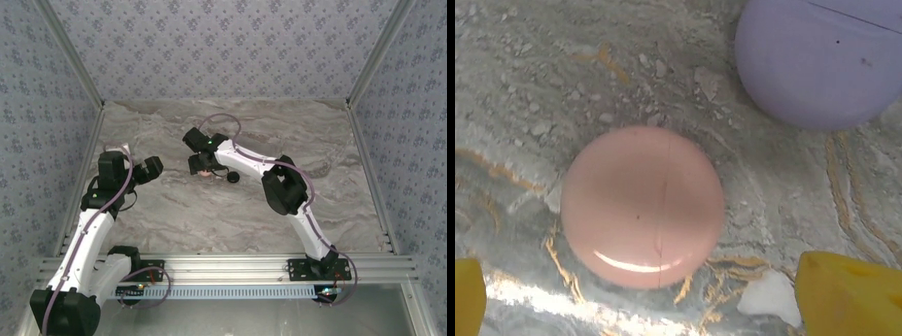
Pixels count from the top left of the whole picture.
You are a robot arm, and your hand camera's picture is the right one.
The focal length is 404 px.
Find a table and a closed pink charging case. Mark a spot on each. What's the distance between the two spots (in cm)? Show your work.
Table: at (459, 28), depth ≈ 13.5 cm
Closed pink charging case: at (643, 206), depth ≈ 11.5 cm
Difference across the image ≈ 8.3 cm
Depth difference = 13.5 - 11.5 = 2.0 cm
Distance = sqrt(difference across the image^2 + depth difference^2) = sqrt(8.3^2 + 2.0^2) = 8.5 cm
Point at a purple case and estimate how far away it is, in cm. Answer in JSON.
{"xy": [828, 42], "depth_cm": 10.8}
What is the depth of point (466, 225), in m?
0.141
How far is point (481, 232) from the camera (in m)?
0.141
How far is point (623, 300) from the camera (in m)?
0.139
